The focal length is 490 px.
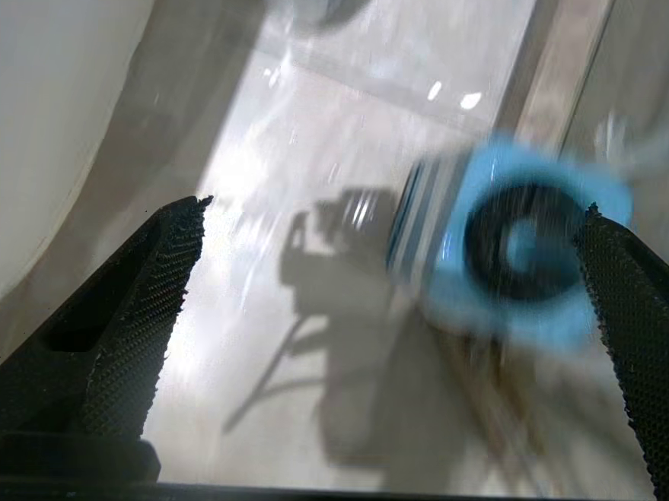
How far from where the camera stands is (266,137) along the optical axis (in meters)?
0.425

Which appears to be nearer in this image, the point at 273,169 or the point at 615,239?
the point at 615,239

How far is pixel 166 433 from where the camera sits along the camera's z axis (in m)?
0.450

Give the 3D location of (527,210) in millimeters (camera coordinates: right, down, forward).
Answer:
(111, -23, 277)

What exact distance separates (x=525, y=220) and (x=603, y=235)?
0.184 m

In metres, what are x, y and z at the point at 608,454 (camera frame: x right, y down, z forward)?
(0.264, 0.196, 0.464)

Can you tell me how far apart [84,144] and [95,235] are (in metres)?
0.078

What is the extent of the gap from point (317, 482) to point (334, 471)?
0.063 feet

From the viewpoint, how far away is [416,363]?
46.9 centimetres

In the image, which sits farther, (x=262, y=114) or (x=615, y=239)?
(x=262, y=114)

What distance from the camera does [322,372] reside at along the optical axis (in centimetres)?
46.1

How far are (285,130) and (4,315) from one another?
29.2 cm

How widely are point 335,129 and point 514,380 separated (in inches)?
10.59

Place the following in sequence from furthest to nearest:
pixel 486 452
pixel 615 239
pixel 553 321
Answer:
1. pixel 486 452
2. pixel 553 321
3. pixel 615 239

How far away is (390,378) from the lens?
469mm

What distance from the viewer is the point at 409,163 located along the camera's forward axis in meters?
0.438

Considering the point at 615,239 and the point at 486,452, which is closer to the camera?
the point at 615,239

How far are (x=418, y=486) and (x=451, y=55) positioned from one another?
411 mm

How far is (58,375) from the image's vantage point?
0.068 m

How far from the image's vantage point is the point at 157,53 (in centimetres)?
41.0

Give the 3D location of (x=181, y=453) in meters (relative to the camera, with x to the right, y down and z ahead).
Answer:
(-0.142, 0.188, 0.455)

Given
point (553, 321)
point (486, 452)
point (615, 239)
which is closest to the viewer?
point (615, 239)

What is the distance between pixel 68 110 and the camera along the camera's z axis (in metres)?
0.359
